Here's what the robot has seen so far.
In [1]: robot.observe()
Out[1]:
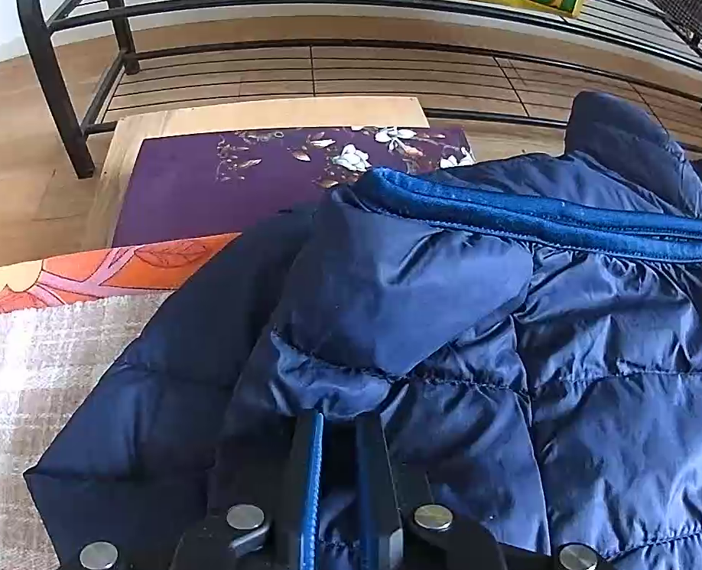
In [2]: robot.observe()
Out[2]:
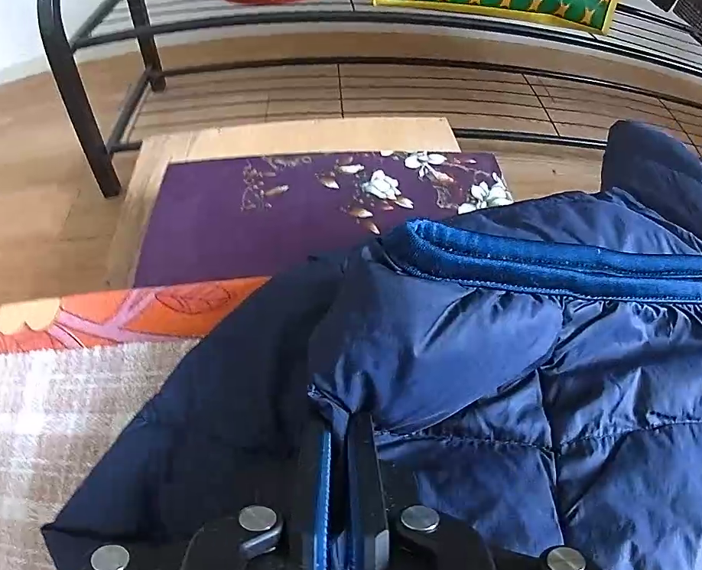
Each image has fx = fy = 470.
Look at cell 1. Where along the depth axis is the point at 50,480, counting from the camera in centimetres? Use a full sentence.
From the lens, the point at 50,480 is about 11.1 cm away.
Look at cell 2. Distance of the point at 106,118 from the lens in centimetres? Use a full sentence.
In camera coordinates, the point at 106,118 has a depth of 76.6 cm.
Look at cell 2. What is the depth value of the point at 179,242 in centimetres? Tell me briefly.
The point at 179,242 sits 35.1 cm from the camera.
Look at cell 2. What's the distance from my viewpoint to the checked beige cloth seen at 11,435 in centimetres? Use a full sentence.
The checked beige cloth seen at 11,435 appears at a camera distance of 14.9 cm.
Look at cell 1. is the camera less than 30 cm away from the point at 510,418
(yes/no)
Yes
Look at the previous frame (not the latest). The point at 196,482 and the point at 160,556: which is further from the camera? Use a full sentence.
Of the pair the point at 196,482 and the point at 160,556, the one farther out is the point at 196,482.
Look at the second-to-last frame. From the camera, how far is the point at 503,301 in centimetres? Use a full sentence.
From the lens, the point at 503,301 is about 14.3 cm away.
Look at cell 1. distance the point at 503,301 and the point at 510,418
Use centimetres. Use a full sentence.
The point at 510,418 lies at a distance from the point at 503,301 of about 3.7 cm.
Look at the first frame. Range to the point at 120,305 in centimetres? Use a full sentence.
Relative to the camera, the point at 120,305 sits at a depth of 17.7 cm.
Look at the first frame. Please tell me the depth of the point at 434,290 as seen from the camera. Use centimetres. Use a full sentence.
The distance between the lens and the point at 434,290 is 13.0 cm.
